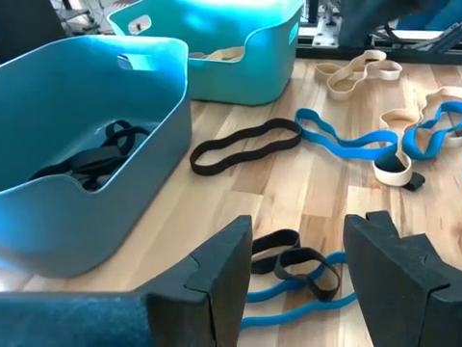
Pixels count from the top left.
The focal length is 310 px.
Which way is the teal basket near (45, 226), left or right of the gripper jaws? left
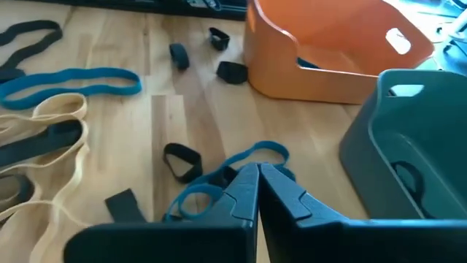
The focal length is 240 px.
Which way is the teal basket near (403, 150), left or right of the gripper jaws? right
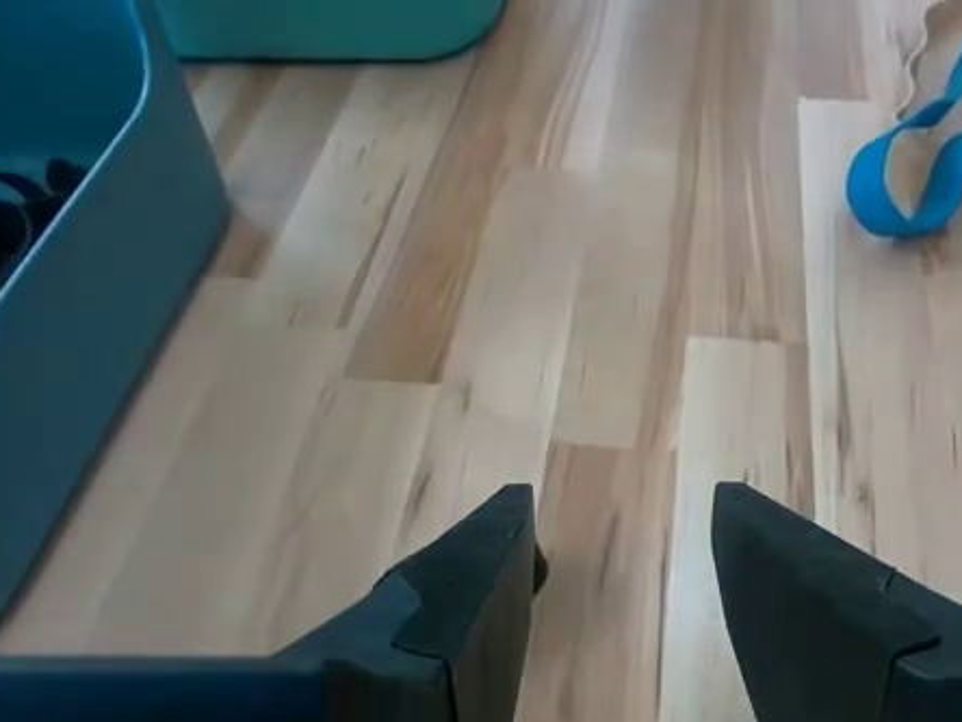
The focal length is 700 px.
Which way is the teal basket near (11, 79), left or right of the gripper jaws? left
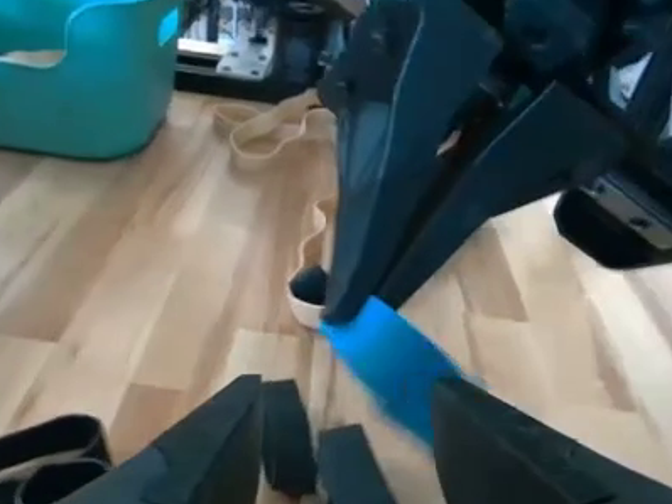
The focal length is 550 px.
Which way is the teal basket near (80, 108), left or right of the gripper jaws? left
